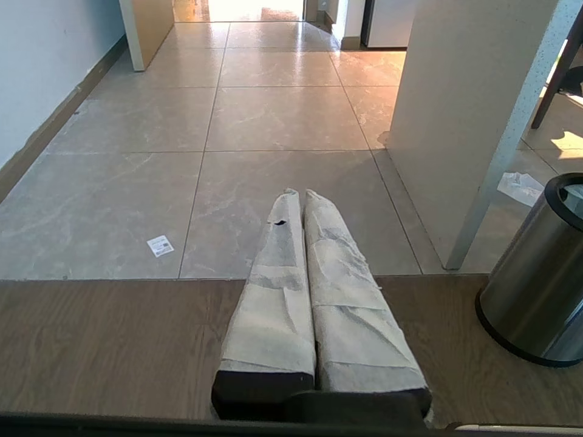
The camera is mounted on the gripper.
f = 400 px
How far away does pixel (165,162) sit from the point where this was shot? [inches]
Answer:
Approx. 54.4 inches
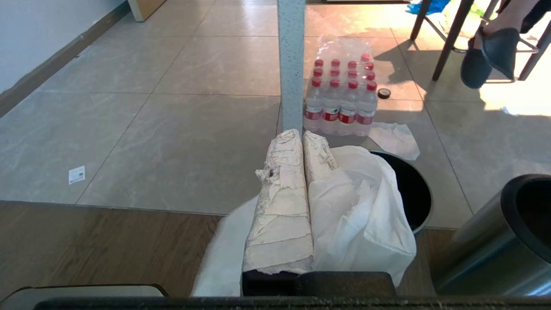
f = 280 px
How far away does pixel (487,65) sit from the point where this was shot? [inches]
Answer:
Approx. 44.9 inches
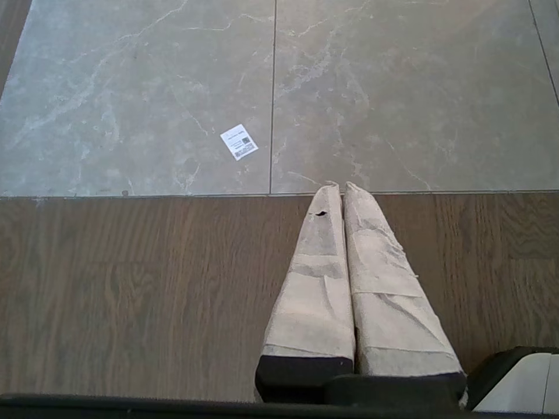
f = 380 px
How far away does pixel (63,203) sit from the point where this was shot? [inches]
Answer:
Approx. 30.3 inches
